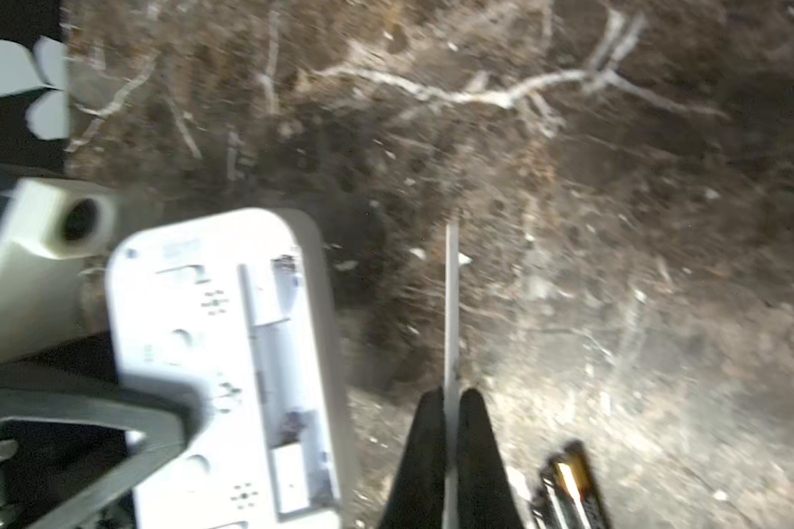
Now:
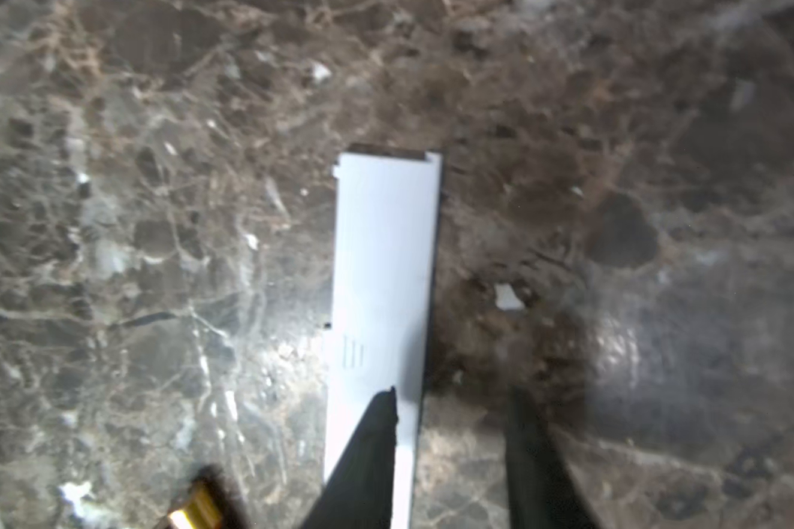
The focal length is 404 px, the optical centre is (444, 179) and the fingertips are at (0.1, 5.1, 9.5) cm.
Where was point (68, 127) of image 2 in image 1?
[526, 208]
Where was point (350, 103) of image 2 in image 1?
[734, 217]
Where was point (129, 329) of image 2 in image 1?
[540, 334]
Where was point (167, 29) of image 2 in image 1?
[602, 160]
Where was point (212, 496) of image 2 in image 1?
[582, 466]
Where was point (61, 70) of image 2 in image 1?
[529, 176]
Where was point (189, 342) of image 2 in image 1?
[581, 352]
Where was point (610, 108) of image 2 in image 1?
out of view
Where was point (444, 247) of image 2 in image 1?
out of view
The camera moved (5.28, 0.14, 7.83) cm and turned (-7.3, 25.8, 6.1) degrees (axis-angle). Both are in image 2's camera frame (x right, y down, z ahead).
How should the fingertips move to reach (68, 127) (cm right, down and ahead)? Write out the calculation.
Same point in image 1: (526, 208)
Lens distortion: small
Without the rotation = (526, 208) rotated by (7.3, -25.8, -6.1) degrees = (341, 157)
Disparity in x = 341 - 68 = 273 px
Pixels from centre = 341 - 444 = -103 px
Depth = (focal length · move right - pixels from centre · move ahead) / disparity = (404 · 5.28 - (-103) · 7.83) / 273 = (2133.12 - (-806.49)) / 273 = 2939.61 / 273 = 10.8 cm
Right of the camera = (x - centre x) · depth / focal length = (68 - 444) · 10.8 / 404 = -10.1 cm
Down from the camera = (y - centre y) · depth / focal length = (127 - 179) · 10.8 / 404 = -1.4 cm
From the fingertips = (right, down, depth) - fingertips = (-10.1, -1.4, 10.8) - (0.1, 5.1, 9.5) = (-10.2, -6.5, 1.3) cm
Between the fingers? no
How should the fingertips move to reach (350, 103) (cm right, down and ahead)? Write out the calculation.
Same point in image 1: (734, 217)
Lens distortion: small
Without the rotation = (734, 217) rotated by (7.3, -25.8, -6.1) degrees = (514, 146)
Disparity in x = 514 - 350 = 164 px
Pixels from centre = 514 - 444 = 70 px
Depth = (focal length · move right - pixels from centre · move ahead) / disparity = (404 · 5.28 - 70 · 7.83) / 164 = (2133.12 - 548.1) / 164 = 1585.02 / 164 = 9.7 cm
Right of the camera = (x - centre x) · depth / focal length = (350 - 444) · 9.7 / 404 = -2.3 cm
Down from the camera = (y - centre y) · depth / focal length = (103 - 179) · 9.7 / 404 = -1.8 cm
From the fingertips = (right, down, depth) - fingertips = (-2.3, -1.8, 9.7) - (0.1, 5.1, 9.5) = (-2.4, -6.9, 0.2) cm
Between the fingers? no
